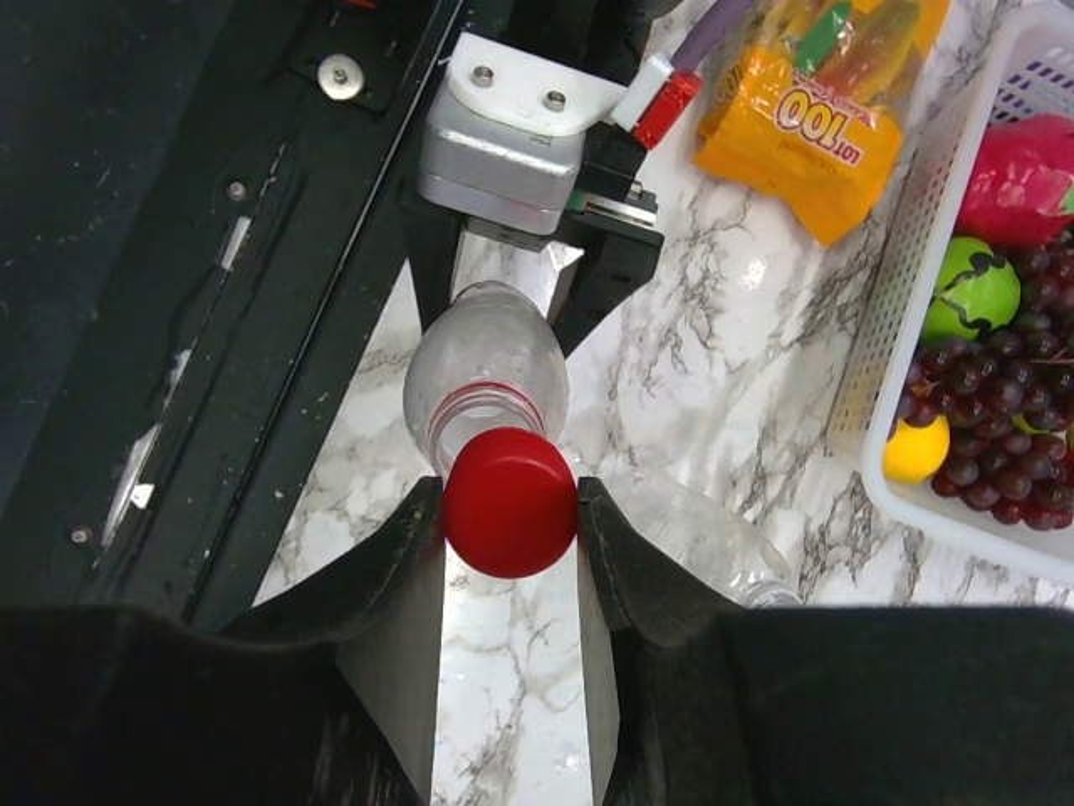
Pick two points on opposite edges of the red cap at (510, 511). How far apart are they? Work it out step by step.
Physical span ≈ 3.2 cm
Opposite edges: (510, 429), (510, 578)
Span in pixels = 578 - 429 = 149 px
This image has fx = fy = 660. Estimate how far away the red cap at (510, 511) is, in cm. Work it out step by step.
Depth = focal length * physical span / span in pixels = 660 * 3.2 / 149 = 14.2 cm
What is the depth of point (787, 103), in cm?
42.6
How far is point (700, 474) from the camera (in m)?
0.496
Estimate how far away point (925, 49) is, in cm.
44.4
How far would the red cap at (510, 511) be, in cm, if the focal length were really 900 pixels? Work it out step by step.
Depth = focal length * physical span / span in pixels = 900 * 3.2 / 149 = 19.3 cm
